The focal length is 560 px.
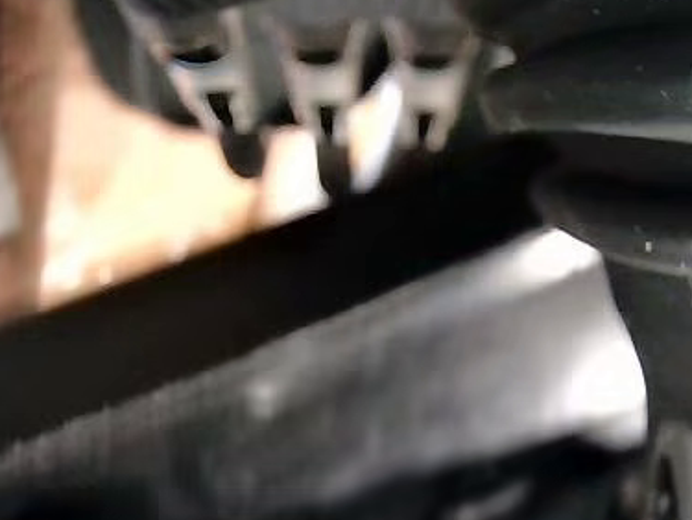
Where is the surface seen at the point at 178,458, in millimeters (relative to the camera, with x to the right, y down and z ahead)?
(-38, 45, 123)

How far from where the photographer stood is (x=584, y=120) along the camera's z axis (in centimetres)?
6.7

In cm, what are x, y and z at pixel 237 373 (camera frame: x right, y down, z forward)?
(-1.9, 2.1, 10.0)

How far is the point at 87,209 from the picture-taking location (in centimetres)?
33.5

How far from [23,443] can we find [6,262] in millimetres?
267

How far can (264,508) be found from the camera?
0.439ft

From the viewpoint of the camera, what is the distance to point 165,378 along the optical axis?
3.72 inches

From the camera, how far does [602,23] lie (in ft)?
0.209

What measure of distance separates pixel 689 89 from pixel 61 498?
134mm

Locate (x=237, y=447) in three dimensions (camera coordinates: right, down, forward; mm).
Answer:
(-25, 43, 126)

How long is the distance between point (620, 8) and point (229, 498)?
0.122m

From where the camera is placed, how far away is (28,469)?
111 mm

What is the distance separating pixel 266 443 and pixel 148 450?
2.6cm

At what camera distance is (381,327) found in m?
0.109

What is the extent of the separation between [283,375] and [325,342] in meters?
0.021

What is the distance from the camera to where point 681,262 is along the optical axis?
7.0 centimetres

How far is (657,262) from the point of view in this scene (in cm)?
7.2
